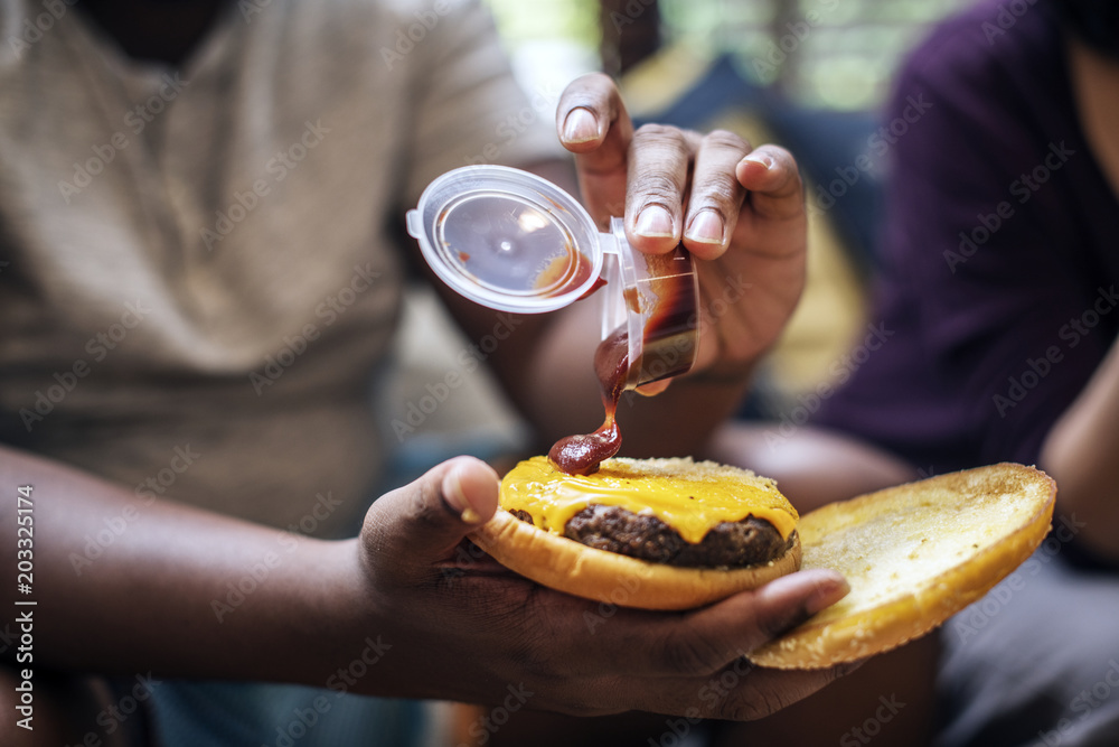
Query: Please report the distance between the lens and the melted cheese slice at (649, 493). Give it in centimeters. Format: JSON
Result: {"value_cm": 33.0}
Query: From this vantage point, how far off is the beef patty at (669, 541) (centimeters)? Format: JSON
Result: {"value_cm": 31.9}
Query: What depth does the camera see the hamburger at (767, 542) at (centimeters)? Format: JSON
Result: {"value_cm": 33.4}
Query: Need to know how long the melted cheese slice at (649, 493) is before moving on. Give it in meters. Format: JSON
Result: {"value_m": 0.097}
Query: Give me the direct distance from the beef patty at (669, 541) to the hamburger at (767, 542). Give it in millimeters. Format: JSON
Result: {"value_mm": 37}
